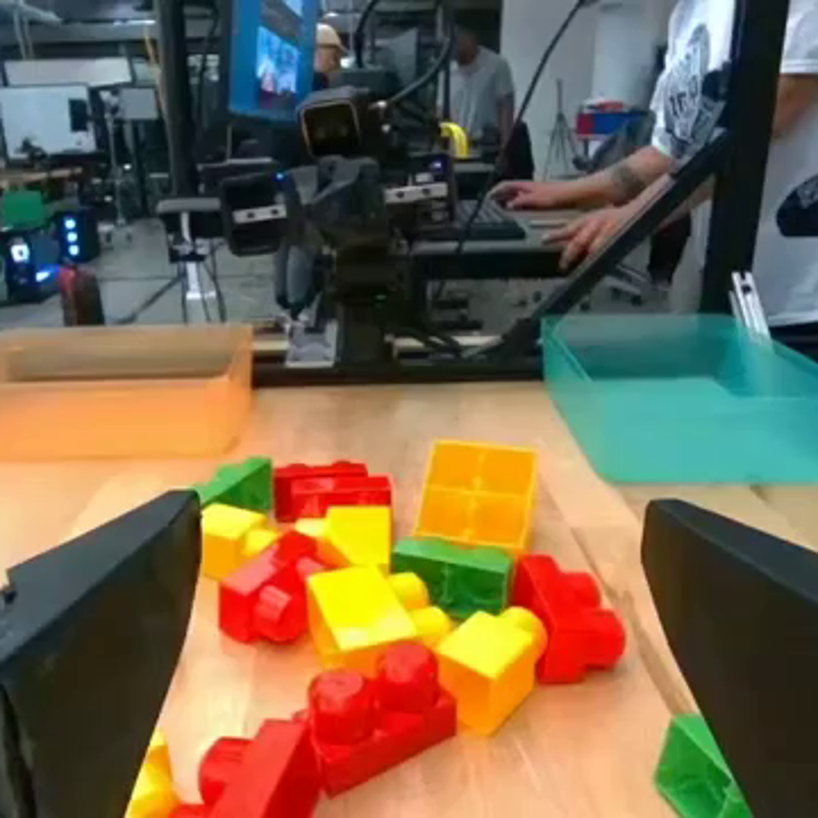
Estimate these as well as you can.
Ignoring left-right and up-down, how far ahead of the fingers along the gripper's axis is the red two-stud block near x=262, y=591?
8.8 in
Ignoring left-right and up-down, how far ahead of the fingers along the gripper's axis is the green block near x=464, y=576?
9.3 in
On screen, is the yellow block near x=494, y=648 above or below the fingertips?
Below
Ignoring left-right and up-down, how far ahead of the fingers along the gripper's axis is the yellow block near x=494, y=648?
6.8 in
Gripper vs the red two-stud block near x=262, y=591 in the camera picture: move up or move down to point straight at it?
Down
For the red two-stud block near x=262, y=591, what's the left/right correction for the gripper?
Left: 2.3 in
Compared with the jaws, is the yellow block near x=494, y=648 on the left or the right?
Right
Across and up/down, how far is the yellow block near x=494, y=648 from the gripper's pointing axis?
Right: 2.0 in and down: 5.9 in
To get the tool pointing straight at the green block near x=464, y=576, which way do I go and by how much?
Right: 1.8 in and down: 6.0 in
